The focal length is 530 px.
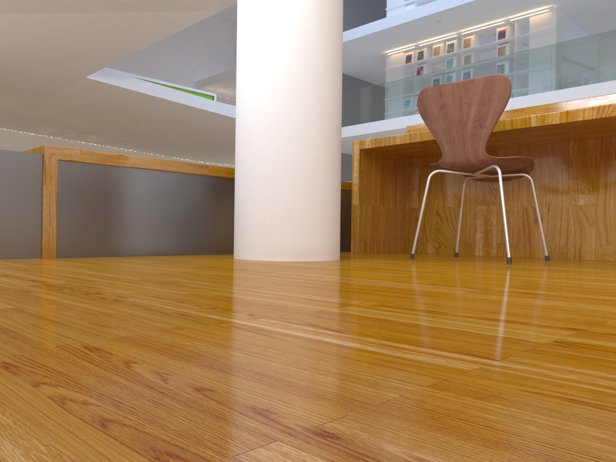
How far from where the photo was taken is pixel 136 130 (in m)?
11.7

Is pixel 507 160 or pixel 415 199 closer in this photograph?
pixel 507 160

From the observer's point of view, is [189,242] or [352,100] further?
[352,100]

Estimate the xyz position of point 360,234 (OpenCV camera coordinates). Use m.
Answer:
(0.28, 0.02, 2.83)

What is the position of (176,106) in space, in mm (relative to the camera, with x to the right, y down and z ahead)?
(-2391, -2271, 9705)

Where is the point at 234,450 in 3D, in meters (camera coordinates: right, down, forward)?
(-0.03, 0.10, 0.25)

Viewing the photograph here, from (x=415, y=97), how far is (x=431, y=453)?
10.4 metres

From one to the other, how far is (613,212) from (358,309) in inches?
83.4

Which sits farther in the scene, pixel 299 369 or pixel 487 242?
pixel 487 242

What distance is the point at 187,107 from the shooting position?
978 centimetres

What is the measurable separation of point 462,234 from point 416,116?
746 cm

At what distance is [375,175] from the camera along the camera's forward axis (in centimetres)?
293

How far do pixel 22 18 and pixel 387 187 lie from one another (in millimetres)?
5566

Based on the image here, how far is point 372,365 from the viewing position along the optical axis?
409 mm

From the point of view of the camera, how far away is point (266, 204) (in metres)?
1.96

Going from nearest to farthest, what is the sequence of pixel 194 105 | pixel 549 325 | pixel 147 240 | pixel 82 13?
pixel 549 325 → pixel 147 240 → pixel 82 13 → pixel 194 105

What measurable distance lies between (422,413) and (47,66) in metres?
8.91

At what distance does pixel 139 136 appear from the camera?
12337mm

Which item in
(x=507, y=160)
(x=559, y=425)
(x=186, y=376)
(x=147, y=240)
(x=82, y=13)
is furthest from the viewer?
(x=82, y=13)

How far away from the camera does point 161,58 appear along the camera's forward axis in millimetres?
14400

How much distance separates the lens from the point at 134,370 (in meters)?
0.38

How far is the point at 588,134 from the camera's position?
2.33m

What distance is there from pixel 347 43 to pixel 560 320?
11393 mm
